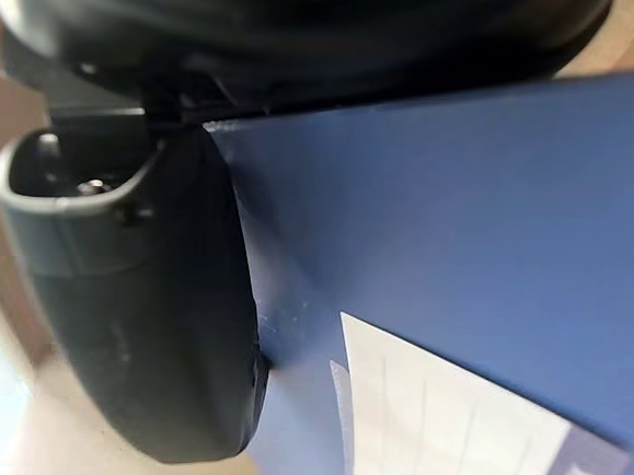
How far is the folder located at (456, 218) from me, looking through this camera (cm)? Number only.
4.7
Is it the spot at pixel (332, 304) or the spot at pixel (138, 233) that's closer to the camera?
spot at pixel (138, 233)
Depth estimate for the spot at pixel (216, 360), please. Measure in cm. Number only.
6.6
